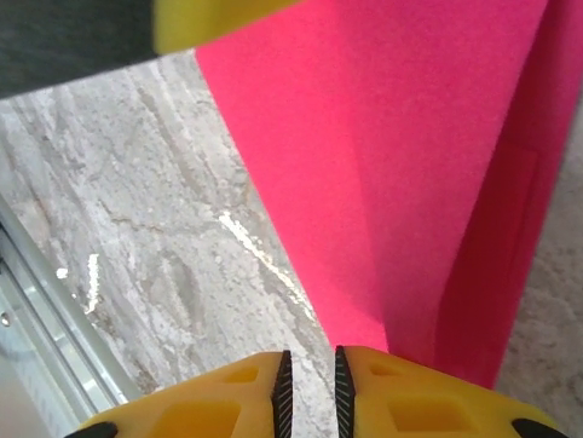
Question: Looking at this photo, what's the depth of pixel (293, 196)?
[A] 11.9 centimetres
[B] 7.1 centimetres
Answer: A

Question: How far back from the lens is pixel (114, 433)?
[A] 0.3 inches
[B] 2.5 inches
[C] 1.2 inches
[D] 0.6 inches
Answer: B

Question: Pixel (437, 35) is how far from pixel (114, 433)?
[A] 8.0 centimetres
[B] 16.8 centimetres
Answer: A

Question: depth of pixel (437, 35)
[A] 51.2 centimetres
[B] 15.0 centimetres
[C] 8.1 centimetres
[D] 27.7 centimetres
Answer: C

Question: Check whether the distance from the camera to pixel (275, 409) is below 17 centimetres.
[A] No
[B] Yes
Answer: B

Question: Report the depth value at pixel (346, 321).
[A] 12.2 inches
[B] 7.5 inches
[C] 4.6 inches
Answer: C

